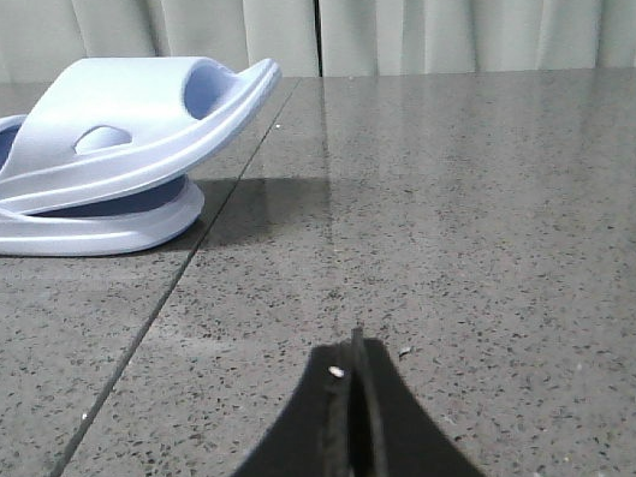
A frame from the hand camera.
1. camera to the point at (465, 41) distance pls
(in cm)
Approximately 68.4 centimetres.
2. Which has the lower depth value, the point at (31, 451) or the point at (268, 262)?
Pretty sure it's the point at (31, 451).
3. Find the depth of the point at (575, 218). (in cm)
It's 34.9 centimetres away.
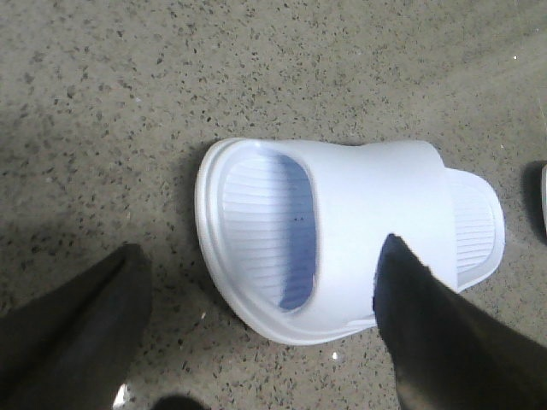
4. camera to the point at (520, 155) distance pls
(in cm)
Approximately 39.6 centimetres.
5. Which has the lower depth value, the point at (89, 318) or the point at (222, 140)?
Pretty sure it's the point at (89, 318).
6. Find the depth of the point at (274, 36). (in cm)
It's 25.0 centimetres away.
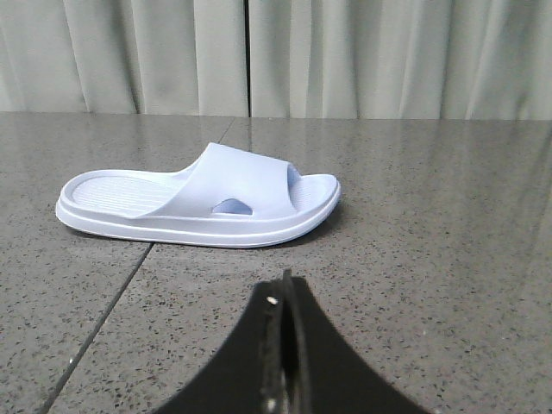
7. camera to the point at (174, 203) distance pls
(in cm)
Approximately 32.3 centimetres.
8. Which has the lower depth value, the point at (59, 204) or the point at (537, 195)?
Pretty sure it's the point at (59, 204).
9. Find the depth of the point at (307, 15). (in cm)
It's 66.0 centimetres away.
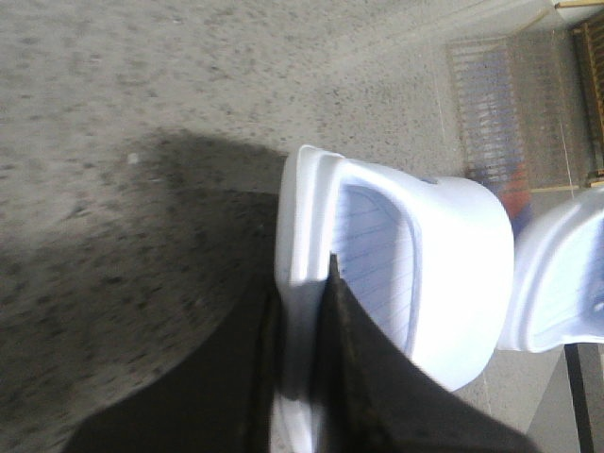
10. camera to the point at (288, 384) distance pls
(in cm)
Approximately 11.6 centimetres.
11. Which has the lower depth value, the point at (495, 225) or the point at (461, 14)?
Pretty sure it's the point at (495, 225).
12. Find the depth of the point at (257, 139). (in cm)
It's 20.4 centimetres away.
